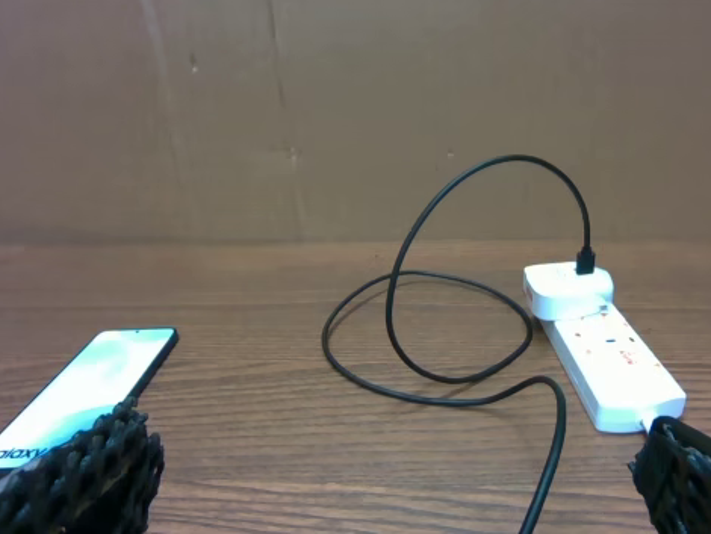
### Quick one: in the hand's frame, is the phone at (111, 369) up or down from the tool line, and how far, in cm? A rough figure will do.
18 down

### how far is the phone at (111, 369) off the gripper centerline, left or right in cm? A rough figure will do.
25 to the left

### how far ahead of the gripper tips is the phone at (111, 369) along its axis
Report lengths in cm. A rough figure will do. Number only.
25

